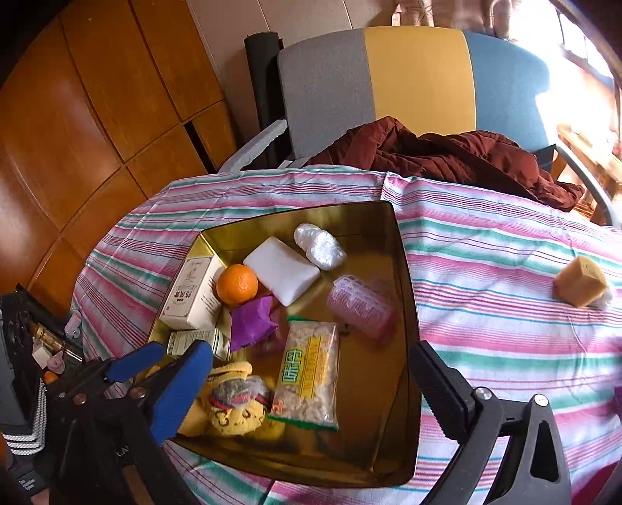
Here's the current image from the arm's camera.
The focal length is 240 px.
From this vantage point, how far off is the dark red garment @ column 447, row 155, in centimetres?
39.6 centimetres
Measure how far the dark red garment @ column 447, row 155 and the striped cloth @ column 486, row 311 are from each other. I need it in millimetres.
359 millimetres
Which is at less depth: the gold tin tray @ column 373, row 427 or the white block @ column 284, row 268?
The gold tin tray
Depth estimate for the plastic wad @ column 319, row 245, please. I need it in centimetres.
26.9 centimetres
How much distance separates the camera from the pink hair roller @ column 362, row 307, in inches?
8.1 inches
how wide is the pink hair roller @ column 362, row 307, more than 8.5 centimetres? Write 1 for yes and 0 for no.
0
